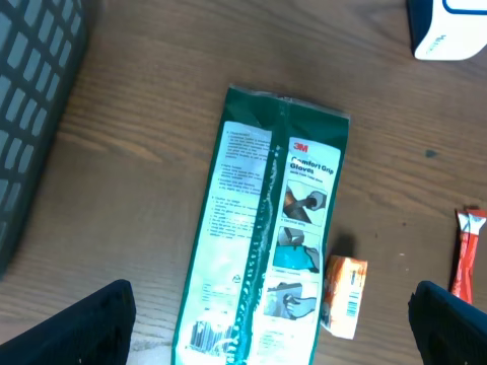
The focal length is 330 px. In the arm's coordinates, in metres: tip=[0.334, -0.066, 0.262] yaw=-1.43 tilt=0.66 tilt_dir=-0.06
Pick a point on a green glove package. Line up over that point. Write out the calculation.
Green glove package: at (249, 317)
Going straight down, the gripper lands at: (232, 261)
Gap right in the image ≈ 0.017 m
Gap up in the image ≈ -0.052 m
Image right, in the arm's axes = (cos(yaw), sin(yaw)) = (cos(-1.43), sin(-1.43)) = (0.140, -0.990)
Image up, in the arm's axes = (-sin(yaw), cos(yaw)) = (0.990, 0.140)
Move = gap right × image right + gap up × image up = 0.017 × (0.140, -0.990) + (-0.052) × (0.990, 0.140) = (-0.049, -0.024) m
New position = tip + move = (0.334, -0.066) + (-0.049, -0.024) = (0.285, -0.090) m
Distance to move = √((-0.049)² + (-0.024)²) = 0.055 m
Already lined up (within 0.02 m)? 0.055 ≥ 0.02, so no
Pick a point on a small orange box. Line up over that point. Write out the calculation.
Small orange box: at (345, 277)
Going straight down, the gripper lands at: (232, 261)
Gap right in the image ≈ 0.109 m
Gap up in the image ≈ -0.014 m
Image right, in the arm's axes = (cos(yaw), sin(yaw)) = (cos(-1.43), sin(-1.43)) = (0.140, -0.990)
Image up, in the arm's axes = (-sin(yaw), cos(yaw)) = (0.990, 0.140)
Move = gap right × image right + gap up × image up = 0.109 × (0.140, -0.990) + (-0.014) × (0.990, 0.140) = (0.001, -0.110) m
New position = tip + move = (0.334, -0.066) + (0.001, -0.110) = (0.335, -0.176) m
Distance to move = √(0.001² + (-0.110)²) = 0.110 m
Already lined up (within 0.02 m)? 0.110 ≥ 0.02, so no
